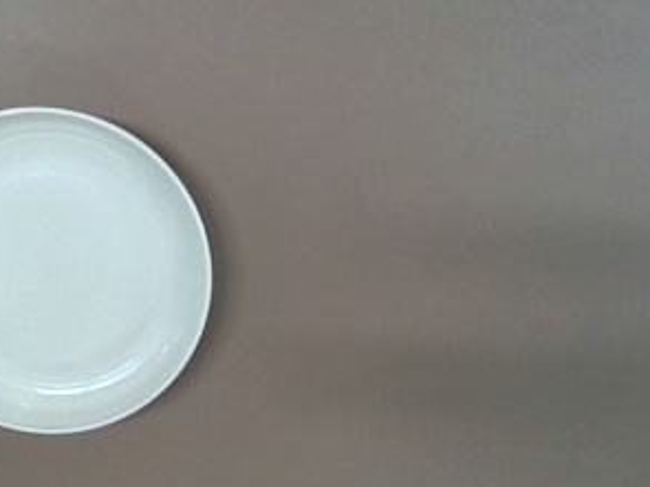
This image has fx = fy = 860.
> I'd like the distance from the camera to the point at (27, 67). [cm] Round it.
48
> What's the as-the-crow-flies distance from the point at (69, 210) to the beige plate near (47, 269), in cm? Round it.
4
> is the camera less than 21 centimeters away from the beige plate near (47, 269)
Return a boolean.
False
